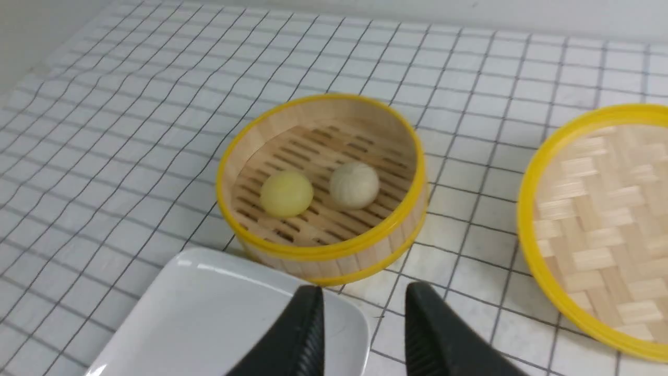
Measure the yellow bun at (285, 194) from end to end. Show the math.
True size ≈ 5.5 cm
Edges: (260, 194), (313, 194)
Size in the image = 313 - 260 = 53 px
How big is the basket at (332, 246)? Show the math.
True size ≈ 20.8 cm
Edges: (222, 212), (424, 168)
Size in the image = √((424 - 222)² + (212 - 168)²) = 207 px
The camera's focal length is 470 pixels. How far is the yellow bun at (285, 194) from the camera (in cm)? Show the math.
Distance from the camera = focal length · true size / size in the image = 470 · 5.5 / 53 = 48.8 cm
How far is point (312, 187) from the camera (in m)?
0.515
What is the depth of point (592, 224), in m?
0.436
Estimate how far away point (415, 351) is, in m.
0.104
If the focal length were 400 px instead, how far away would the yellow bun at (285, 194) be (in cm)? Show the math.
Distance from the camera = focal length · true size / size in the image = 400 · 5.5 / 53 = 41.5 cm
